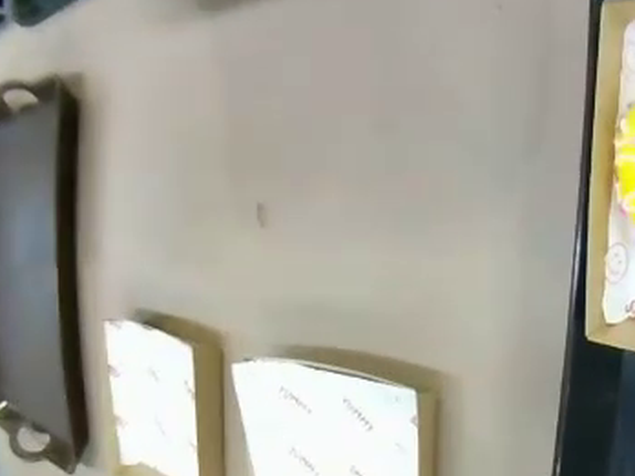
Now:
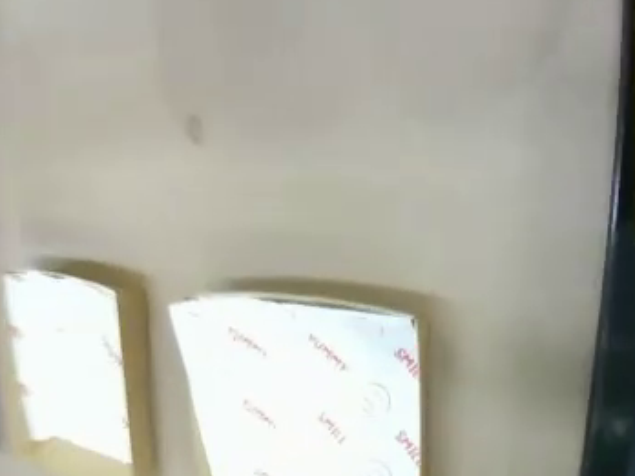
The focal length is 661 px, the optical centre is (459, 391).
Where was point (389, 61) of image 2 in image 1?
[410, 167]
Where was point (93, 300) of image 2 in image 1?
[178, 349]
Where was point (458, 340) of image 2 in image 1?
[461, 412]
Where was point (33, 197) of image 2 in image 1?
[133, 257]
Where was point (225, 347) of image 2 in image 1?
[274, 402]
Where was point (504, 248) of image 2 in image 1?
[498, 335]
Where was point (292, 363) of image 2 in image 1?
[329, 421]
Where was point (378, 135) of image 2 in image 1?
[401, 232]
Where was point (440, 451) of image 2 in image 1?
out of view
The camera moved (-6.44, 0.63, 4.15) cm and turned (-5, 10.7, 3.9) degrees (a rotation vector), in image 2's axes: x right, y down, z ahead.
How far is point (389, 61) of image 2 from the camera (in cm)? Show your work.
Same point in image 1: (410, 167)
Lens distortion: too large to triangulate
Estimated depth: about 27.3 cm
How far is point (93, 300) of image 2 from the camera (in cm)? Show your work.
Same point in image 1: (178, 349)
Lens distortion: too large to triangulate
Estimated depth: about 35.2 cm
